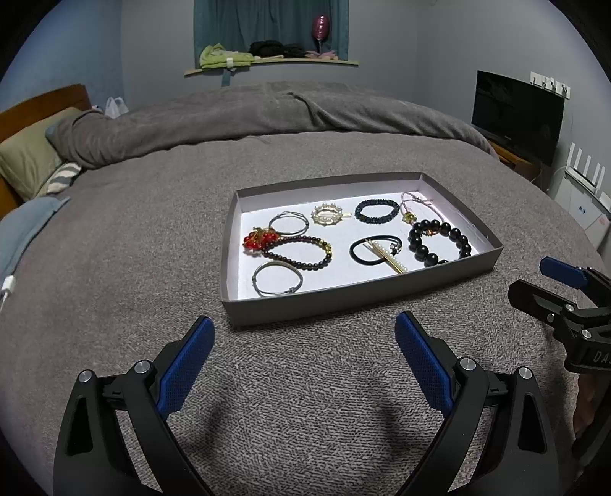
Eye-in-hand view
<question>The surface at 349,64 and the surface at 317,121: distance? (in cm) Number only.</question>
<answer>180.8</answer>
<question>Now find how far the surface at 341,339 is from the surface at 342,65. (in cm) Number only.</question>
<answer>241.9</answer>
<question>Looking at this photo, what's the depth of the surface at 342,65? (in cm) Number only.</question>
<answer>170.0</answer>
